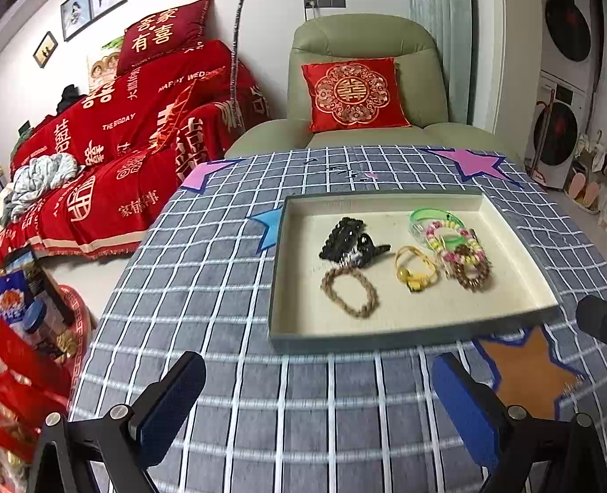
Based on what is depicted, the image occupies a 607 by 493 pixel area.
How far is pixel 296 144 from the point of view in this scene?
890mm

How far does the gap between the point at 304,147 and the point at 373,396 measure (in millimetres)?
871

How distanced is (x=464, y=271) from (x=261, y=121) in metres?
1.555

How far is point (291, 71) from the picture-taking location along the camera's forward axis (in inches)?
46.93

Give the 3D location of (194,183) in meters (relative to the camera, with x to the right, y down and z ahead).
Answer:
(-0.228, -0.135, 0.533)

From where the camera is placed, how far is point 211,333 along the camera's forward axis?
0.251 meters

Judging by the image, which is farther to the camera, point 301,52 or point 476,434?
point 301,52

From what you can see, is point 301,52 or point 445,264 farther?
point 301,52

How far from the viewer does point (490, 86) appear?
0.924 metres

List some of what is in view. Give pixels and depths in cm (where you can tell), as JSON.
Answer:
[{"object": "yellow hair tie", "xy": [414, 268]}, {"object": "red cushion", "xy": [353, 93], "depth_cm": 101.1}, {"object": "black hair clip", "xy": [341, 237], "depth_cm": 32.3}, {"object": "grey checked tablecloth", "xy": [209, 292], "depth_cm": 29.5}, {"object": "brown braided bracelet", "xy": [351, 292]}, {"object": "green armchair", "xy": [364, 39]}]

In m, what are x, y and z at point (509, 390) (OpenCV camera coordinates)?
(0.179, 0.121, 0.162)

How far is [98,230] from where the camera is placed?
1.145 m

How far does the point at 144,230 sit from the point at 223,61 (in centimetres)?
105.8

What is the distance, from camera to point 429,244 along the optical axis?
0.300 m

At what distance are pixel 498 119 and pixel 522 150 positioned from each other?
10.67 inches

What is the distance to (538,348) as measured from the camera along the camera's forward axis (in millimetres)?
183

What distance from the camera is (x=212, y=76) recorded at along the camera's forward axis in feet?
3.432

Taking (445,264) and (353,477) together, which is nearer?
(353,477)
